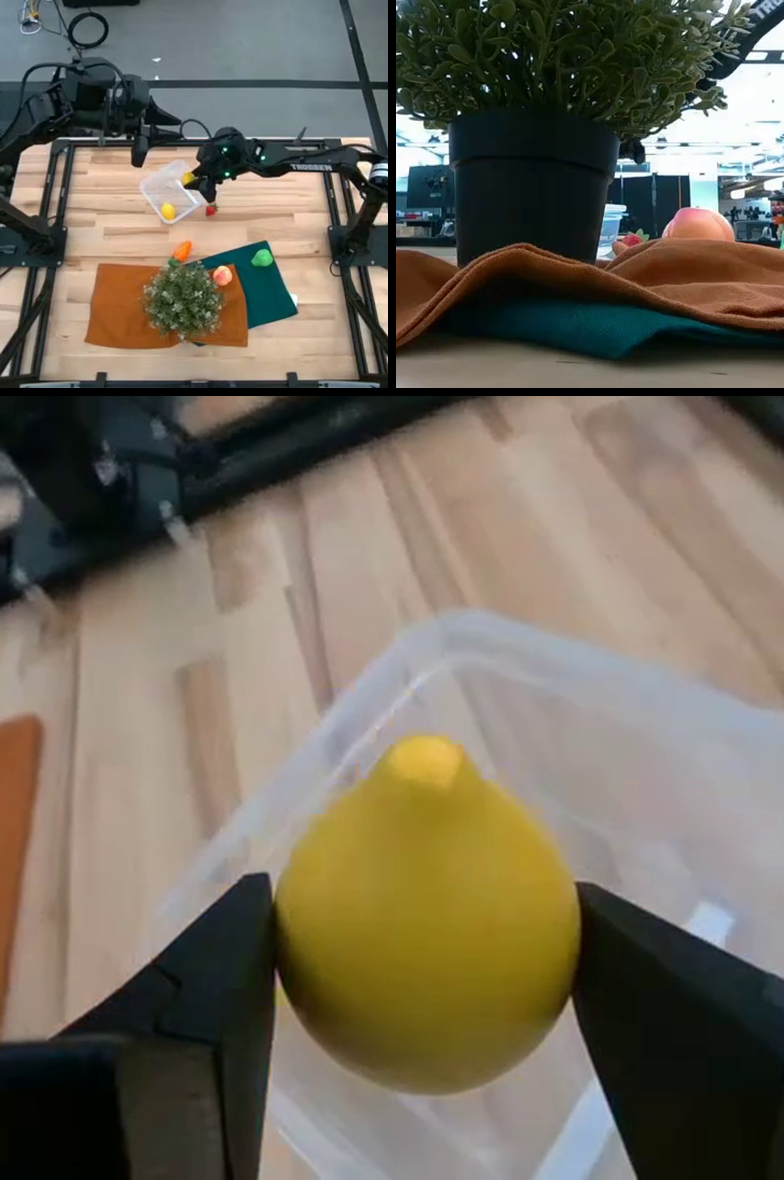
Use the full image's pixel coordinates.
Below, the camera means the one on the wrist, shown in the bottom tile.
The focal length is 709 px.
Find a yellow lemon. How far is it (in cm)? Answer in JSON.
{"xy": [425, 919], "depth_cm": 8.2}
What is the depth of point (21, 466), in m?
0.43
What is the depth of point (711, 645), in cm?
29.3
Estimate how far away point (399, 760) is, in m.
0.08
